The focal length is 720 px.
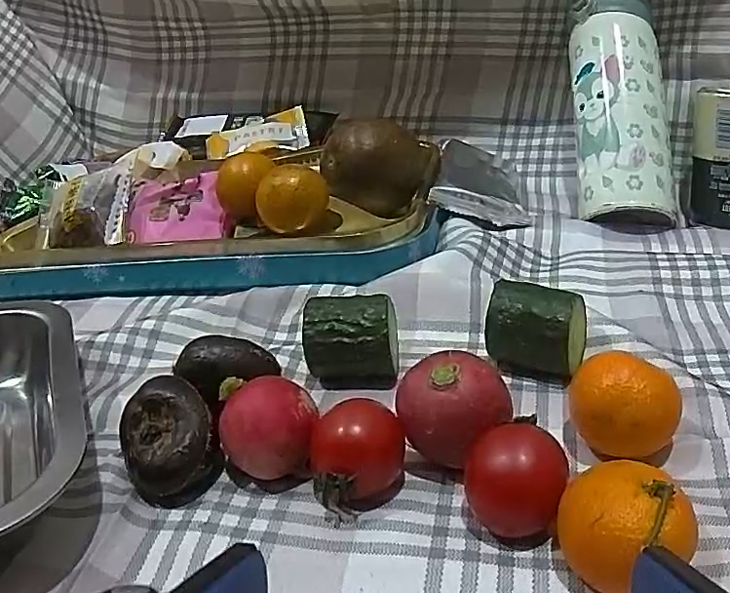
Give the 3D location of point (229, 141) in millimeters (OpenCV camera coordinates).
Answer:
(-101, -115, 526)

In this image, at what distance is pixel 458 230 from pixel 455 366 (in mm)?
178

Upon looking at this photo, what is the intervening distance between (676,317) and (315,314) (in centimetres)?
17.5

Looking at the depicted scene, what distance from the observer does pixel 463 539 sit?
0.717 feet

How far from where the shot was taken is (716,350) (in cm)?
30.2

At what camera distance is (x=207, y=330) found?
34.9 cm

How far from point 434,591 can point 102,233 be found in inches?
11.39

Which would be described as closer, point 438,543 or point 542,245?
point 438,543

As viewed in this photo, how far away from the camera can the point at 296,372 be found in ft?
1.037

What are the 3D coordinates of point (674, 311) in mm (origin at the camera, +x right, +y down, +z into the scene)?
(153, 5, 338)

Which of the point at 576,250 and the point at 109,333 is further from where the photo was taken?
the point at 576,250

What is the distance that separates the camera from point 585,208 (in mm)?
433

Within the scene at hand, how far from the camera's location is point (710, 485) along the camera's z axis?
0.732 feet

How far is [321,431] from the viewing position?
0.774ft

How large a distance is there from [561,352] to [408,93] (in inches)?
13.24

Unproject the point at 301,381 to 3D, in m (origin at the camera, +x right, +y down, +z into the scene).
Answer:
(-0.027, 0.036, 0.311)

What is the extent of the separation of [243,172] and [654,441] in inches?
10.18

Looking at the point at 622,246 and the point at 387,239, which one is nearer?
the point at 387,239

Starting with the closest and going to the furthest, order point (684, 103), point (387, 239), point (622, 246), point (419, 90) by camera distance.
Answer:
point (387, 239) < point (622, 246) < point (684, 103) < point (419, 90)

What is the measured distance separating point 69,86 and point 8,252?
221mm

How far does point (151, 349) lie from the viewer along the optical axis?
0.338 metres

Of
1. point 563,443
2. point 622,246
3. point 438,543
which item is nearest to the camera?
point 438,543

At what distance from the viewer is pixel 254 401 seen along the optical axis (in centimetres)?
24.5
